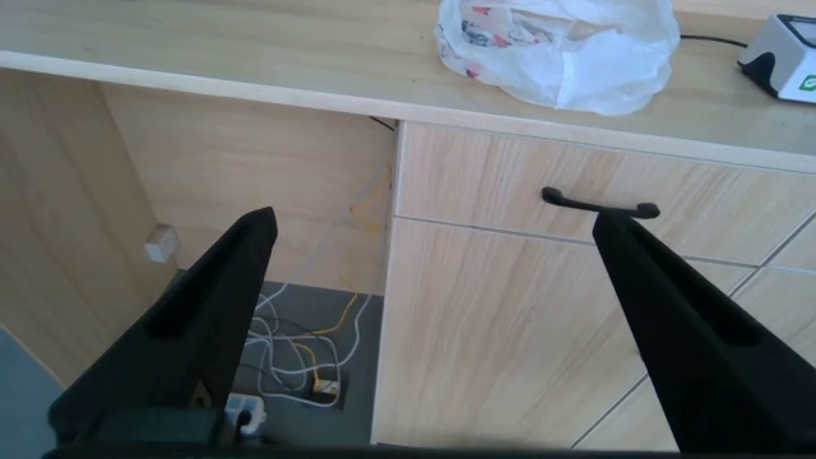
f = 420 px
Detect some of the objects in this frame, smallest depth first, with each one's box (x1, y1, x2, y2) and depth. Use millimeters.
- white plastic bag: [435, 0, 680, 115], 359 mm
- wooden drawer cabinet: [397, 124, 816, 265], 445 mm
- wooden drawer cabinet: [578, 269, 816, 450], 527 mm
- wooden drawer cabinet: [372, 218, 645, 448], 636 mm
- white power strip: [224, 393, 266, 435], 1039 mm

